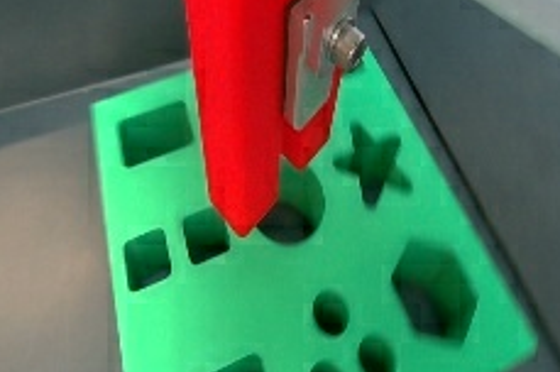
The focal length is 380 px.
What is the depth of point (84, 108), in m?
0.35
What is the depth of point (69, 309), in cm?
27.3
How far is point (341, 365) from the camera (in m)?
0.21
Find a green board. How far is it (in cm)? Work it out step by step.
Pixel: (368, 304)
Edge pixels: (113, 285), (479, 240)
Size in pixels = √((479 − 113)² + (285 − 240)²) = 369 px
Real size ≈ 23.6 cm
Distance from the camera = focal length × real size / size in pixels = 380 × 23.6 / 369 = 24.3 cm
